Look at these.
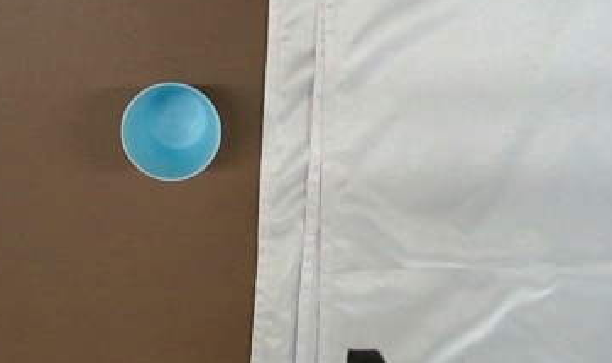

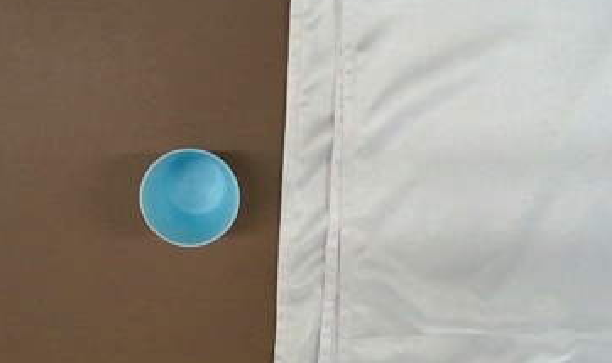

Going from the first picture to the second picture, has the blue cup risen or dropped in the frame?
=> dropped
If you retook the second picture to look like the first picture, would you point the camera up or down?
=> down
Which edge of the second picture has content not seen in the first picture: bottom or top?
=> top
